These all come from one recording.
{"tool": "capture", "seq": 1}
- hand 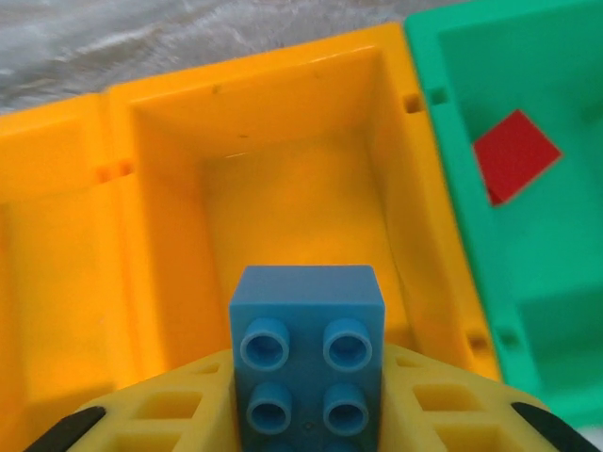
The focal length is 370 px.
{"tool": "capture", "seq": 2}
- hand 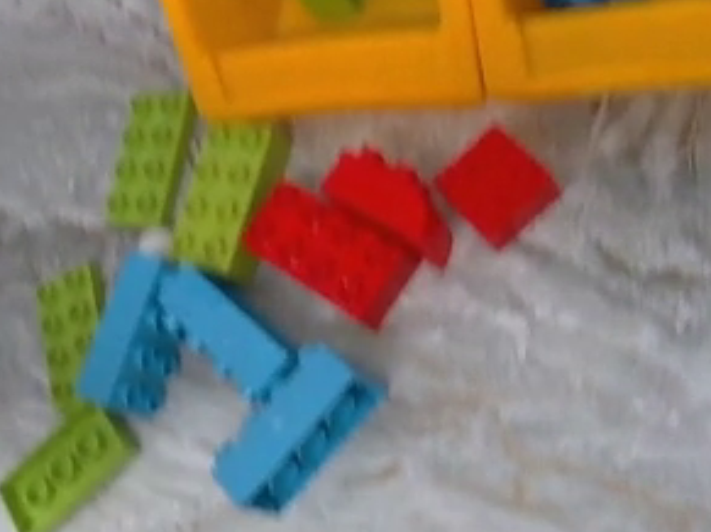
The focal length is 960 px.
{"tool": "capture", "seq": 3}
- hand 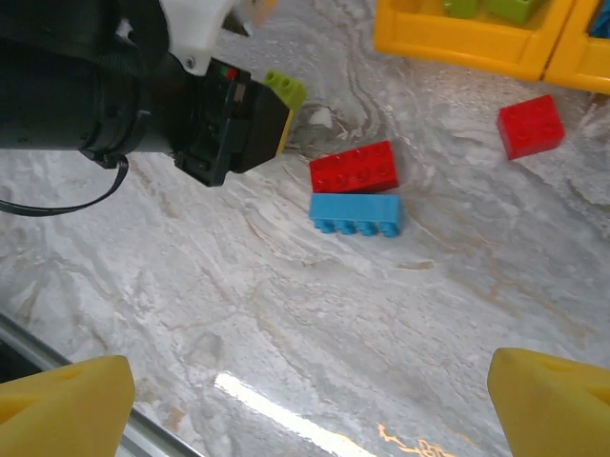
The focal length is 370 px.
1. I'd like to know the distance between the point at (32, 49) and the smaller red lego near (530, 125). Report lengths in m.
0.270 m.
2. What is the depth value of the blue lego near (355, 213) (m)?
0.258 m.
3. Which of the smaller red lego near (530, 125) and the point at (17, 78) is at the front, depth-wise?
The point at (17, 78).
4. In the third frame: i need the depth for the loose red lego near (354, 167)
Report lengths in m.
0.278 m.
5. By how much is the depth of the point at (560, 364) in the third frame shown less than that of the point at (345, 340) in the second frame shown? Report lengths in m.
0.290 m.
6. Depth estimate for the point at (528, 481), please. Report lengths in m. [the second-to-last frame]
0.325 m.
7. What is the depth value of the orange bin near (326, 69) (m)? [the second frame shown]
0.362 m.
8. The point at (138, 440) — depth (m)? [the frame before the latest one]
0.392 m.
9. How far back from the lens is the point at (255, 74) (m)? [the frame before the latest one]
0.374 m.
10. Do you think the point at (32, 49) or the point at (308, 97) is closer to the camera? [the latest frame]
The point at (32, 49).
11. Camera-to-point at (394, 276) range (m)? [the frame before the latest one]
0.354 m.
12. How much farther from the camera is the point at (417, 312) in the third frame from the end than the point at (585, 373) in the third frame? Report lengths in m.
0.107 m.
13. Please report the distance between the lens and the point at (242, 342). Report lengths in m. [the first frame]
0.067 m.
